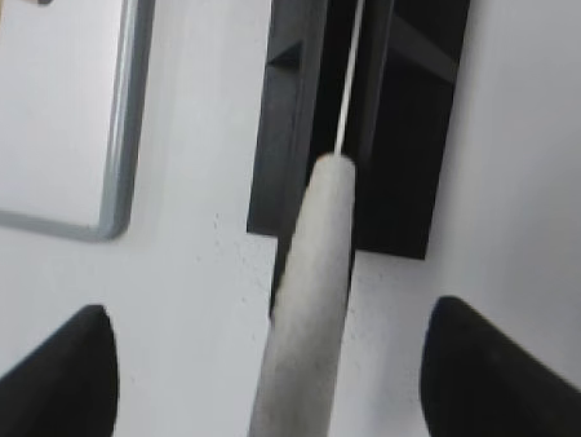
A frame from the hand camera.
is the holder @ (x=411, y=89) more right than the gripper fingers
yes
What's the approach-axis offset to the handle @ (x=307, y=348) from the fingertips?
1.0 centimetres
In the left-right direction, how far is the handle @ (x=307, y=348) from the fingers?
right: 0.8 centimetres
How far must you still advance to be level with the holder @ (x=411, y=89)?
15.3 centimetres
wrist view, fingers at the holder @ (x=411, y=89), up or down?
up
